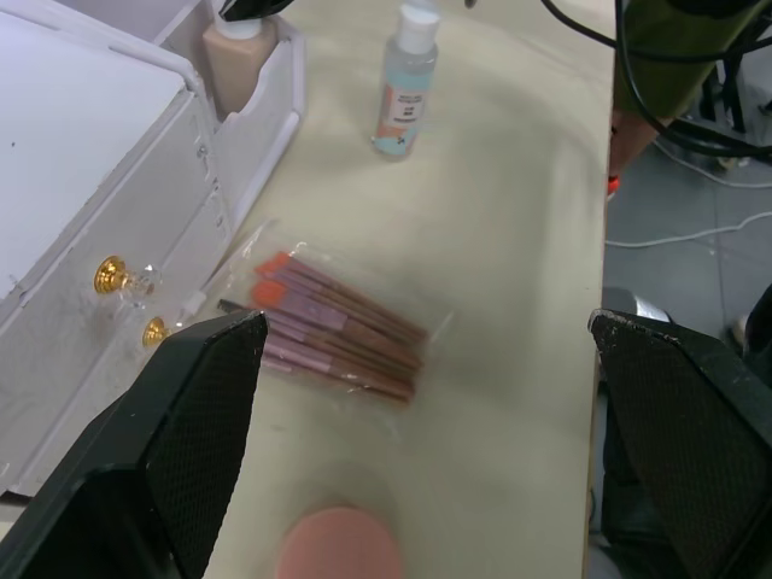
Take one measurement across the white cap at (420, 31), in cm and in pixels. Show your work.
Actual span ≈ 2.0 cm
Endpoints: (399, 26), (434, 35)
Apparent span = √((434 − 399)² + (35 − 26)²) = 36 px
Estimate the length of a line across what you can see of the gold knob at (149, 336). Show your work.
Actual span ≈ 1.3 cm
Endpoints: (142, 344), (163, 323)
Apparent span = √((163 − 142)² + (344 − 323)²) = 30 px
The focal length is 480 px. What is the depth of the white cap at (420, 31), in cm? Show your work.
Depth = focal length × actual span ÷ apparent span = 480 × 2.0 ÷ 36 = 26.7 cm
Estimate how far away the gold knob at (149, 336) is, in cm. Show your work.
Depth = focal length × actual span ÷ apparent span = 480 × 1.3 ÷ 30 = 20.8 cm
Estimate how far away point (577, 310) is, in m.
0.298
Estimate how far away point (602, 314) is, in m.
0.097
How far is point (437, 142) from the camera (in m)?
0.354
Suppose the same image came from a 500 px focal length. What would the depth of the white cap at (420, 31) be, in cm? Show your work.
Depth = focal length × actual span ÷ apparent span = 500 × 2.0 ÷ 36 = 27.8 cm
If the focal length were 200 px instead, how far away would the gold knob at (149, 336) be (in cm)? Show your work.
Depth = focal length × actual span ÷ apparent span = 200 × 1.3 ÷ 30 = 8.7 cm
